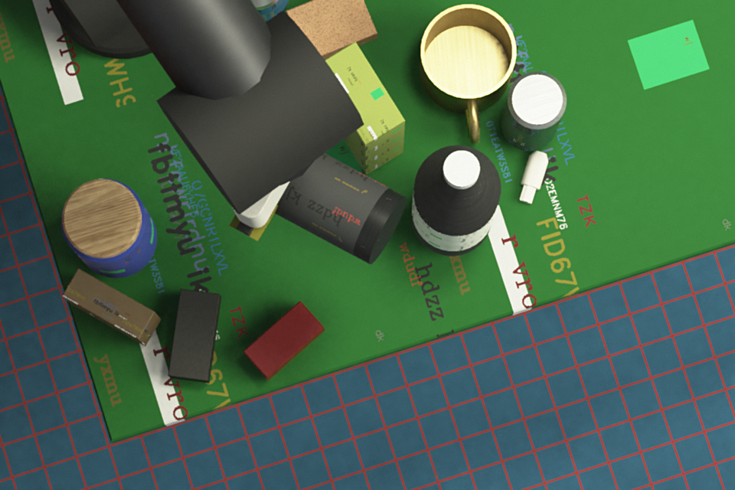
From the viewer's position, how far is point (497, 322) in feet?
10.79

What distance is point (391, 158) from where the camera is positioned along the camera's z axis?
258.3 centimetres

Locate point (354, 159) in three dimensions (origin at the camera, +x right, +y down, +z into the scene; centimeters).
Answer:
(-1.3, -8.1, 258.7)

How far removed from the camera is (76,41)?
258.4 cm

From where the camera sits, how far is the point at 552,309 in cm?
329.1

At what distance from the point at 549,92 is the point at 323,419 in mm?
913

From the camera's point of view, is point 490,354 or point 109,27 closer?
point 109,27

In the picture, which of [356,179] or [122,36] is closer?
[356,179]

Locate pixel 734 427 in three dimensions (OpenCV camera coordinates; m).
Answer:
(0.438, 0.218, 3.273)

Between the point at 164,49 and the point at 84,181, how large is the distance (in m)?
0.62

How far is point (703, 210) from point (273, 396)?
848 millimetres

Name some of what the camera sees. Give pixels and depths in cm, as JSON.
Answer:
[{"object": "box", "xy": [112, 307], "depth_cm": 249.5}, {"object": "mug", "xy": [467, 62], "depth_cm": 259.4}]

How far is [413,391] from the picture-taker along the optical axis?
3.28 metres

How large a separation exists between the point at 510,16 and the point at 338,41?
168 millimetres

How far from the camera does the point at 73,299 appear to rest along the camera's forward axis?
249.6cm

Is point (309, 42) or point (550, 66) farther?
point (550, 66)

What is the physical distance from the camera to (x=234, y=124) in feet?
6.54

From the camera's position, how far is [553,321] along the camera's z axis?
3290 mm
